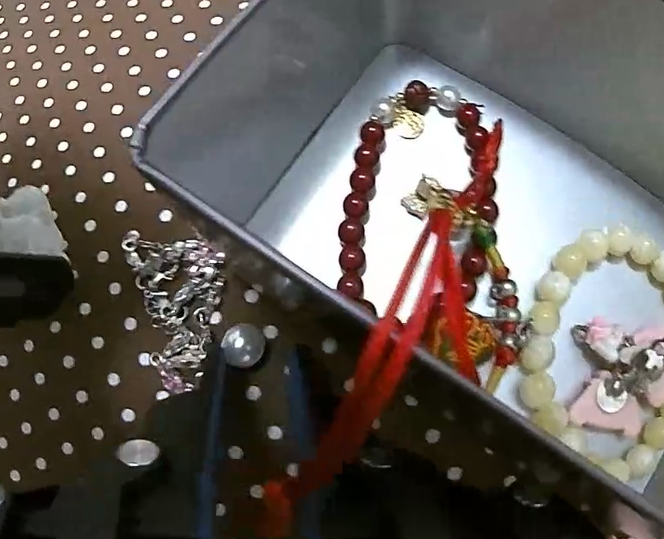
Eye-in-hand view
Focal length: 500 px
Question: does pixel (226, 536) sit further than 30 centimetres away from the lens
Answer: nope

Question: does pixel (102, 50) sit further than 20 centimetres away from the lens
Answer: nope

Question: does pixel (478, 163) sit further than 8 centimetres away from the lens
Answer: yep

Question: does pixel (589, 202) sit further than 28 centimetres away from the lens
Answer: nope

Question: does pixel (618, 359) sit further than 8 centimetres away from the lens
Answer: yep

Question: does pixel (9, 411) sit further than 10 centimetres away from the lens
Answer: yep

